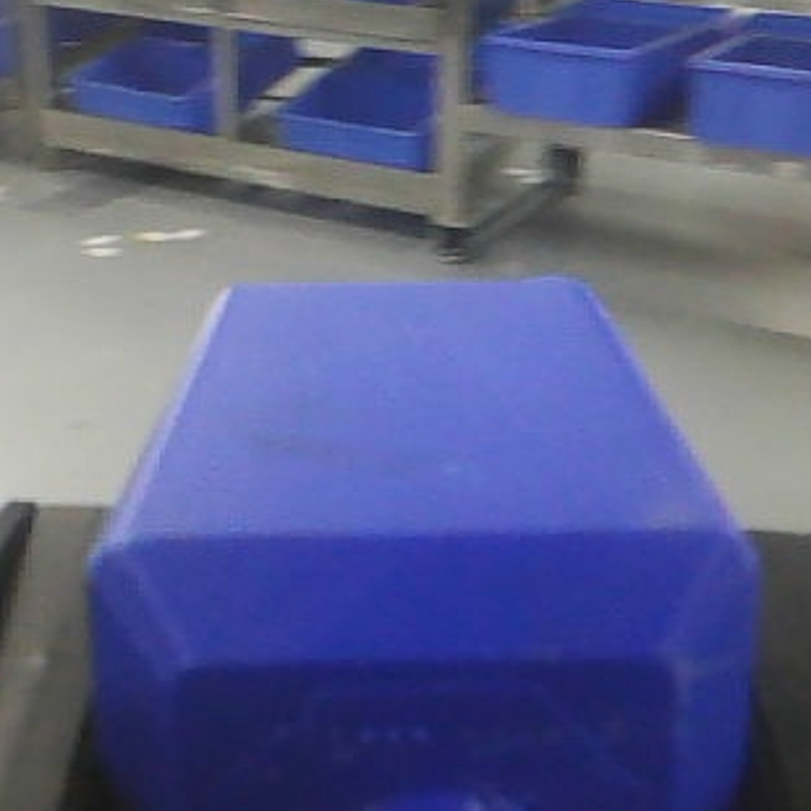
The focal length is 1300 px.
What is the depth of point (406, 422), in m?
0.104
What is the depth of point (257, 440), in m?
0.102
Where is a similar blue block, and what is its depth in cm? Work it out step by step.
Position in the image: (425, 576)
Edges: (92, 647), (752, 647)
Size in the image = 752 - 92 = 660 px
Real size ≈ 4.5 cm
Depth = focal length * real size / size in the image = 1300 * 4.5 / 660 = 8.9 cm
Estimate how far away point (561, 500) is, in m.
0.092
